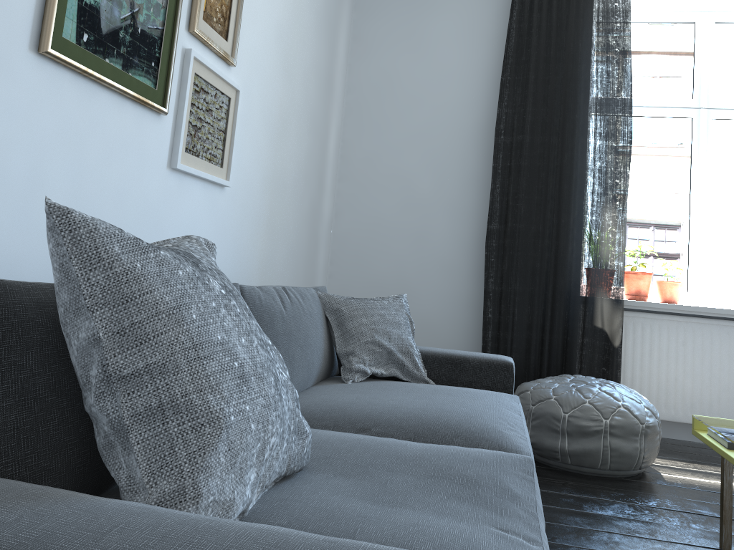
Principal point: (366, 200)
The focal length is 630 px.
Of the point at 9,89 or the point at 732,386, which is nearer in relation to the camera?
the point at 9,89

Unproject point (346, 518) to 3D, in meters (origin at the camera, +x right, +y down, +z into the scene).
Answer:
(-0.03, 0.51, 1.00)

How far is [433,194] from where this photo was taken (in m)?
3.99

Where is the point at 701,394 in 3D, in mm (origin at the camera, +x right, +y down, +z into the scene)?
(1884, 1097, 3557)

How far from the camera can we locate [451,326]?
3.86 metres

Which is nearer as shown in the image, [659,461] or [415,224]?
[659,461]

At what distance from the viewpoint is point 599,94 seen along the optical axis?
3741 mm

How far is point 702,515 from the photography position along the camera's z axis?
236 centimetres

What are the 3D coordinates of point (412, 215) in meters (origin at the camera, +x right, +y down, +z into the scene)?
(0.29, 0.10, 4.00)

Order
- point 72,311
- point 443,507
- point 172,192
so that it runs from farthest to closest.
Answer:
point 172,192 > point 443,507 > point 72,311

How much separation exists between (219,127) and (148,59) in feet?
1.74

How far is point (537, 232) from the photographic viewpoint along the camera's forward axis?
3691 millimetres

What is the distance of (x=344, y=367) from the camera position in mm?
2355

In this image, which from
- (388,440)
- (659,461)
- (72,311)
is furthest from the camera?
(659,461)

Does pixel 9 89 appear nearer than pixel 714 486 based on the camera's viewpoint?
Yes

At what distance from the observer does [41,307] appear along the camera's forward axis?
0.98m

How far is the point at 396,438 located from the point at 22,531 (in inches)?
45.6

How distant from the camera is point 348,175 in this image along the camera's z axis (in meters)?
4.12

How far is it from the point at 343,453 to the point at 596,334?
2589mm

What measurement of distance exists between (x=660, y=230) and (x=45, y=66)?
12.5 ft

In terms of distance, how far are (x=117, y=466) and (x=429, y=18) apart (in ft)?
12.2

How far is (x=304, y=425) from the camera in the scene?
3.89ft

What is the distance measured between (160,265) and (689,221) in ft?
13.1
